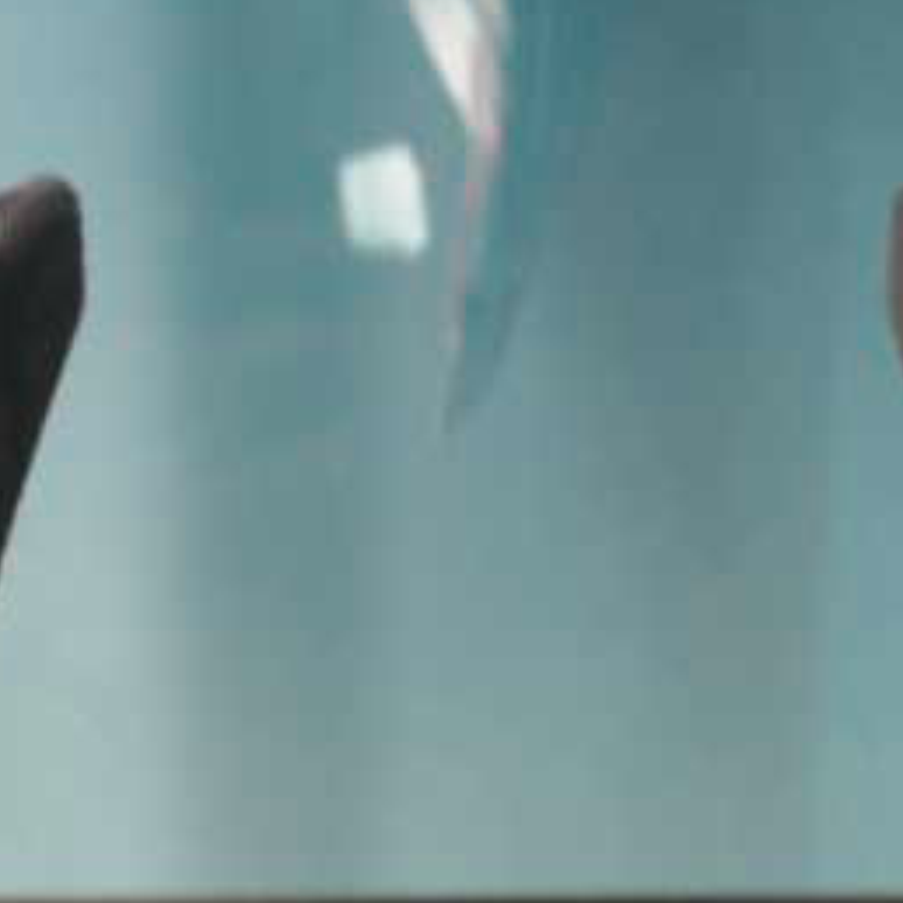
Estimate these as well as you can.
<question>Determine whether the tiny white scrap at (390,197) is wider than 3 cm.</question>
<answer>Nope</answer>
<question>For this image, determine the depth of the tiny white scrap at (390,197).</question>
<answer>14.2 in</answer>
